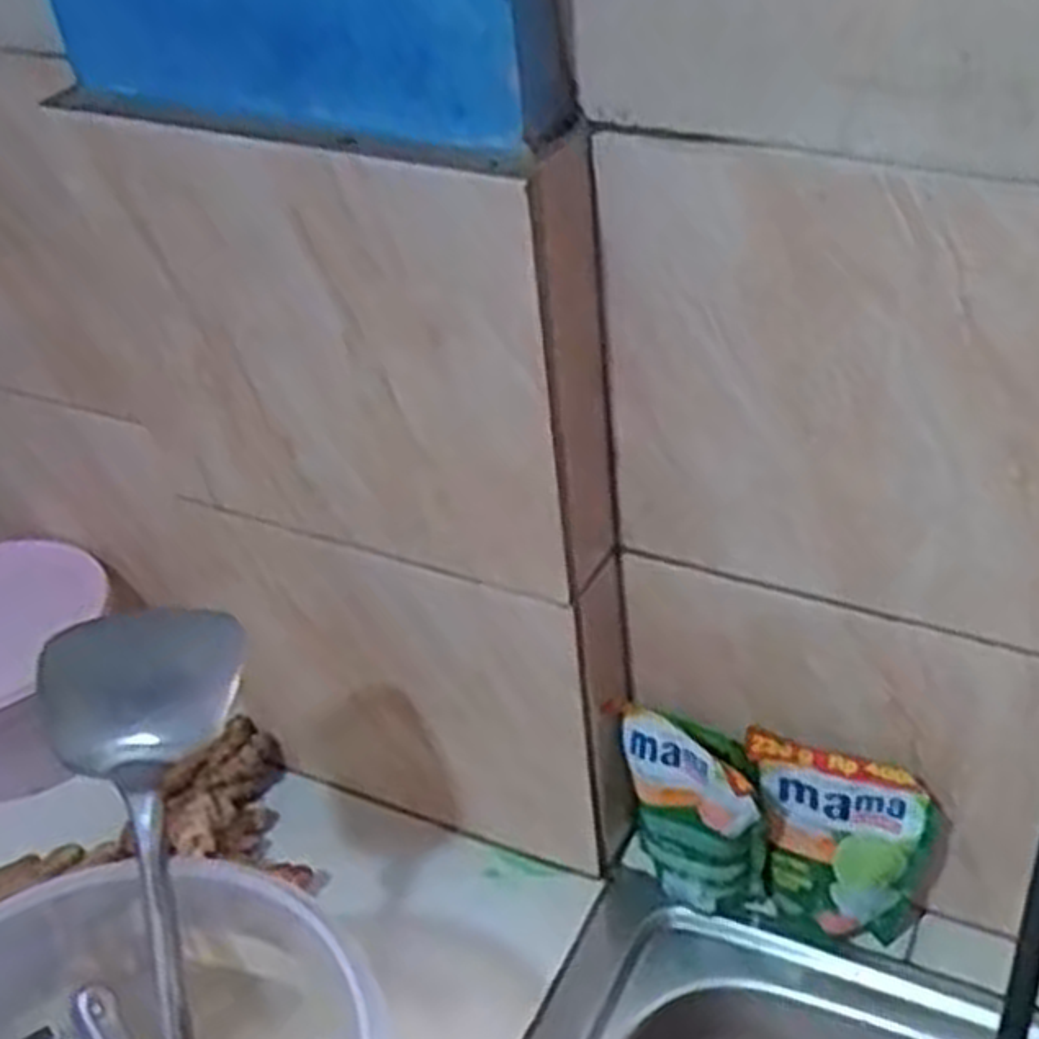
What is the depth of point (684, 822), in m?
0.793
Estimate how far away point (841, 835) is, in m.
0.770
